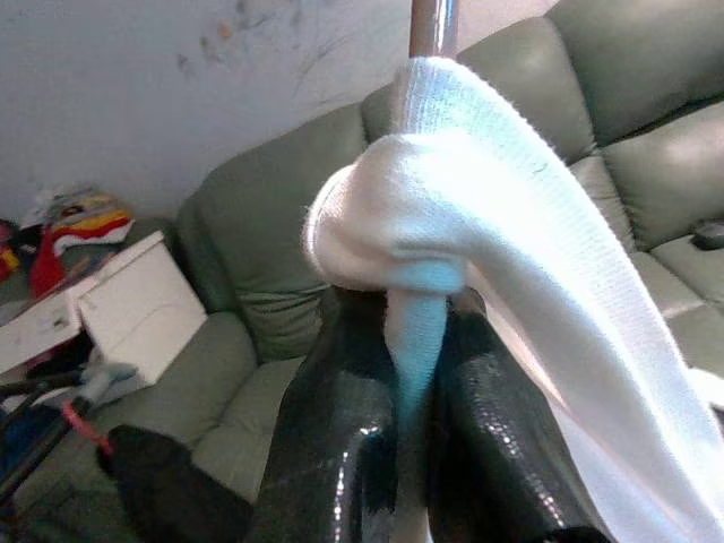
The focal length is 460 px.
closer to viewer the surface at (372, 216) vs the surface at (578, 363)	surface at (372, 216)
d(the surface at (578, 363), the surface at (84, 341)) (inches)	44
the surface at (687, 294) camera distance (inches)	34
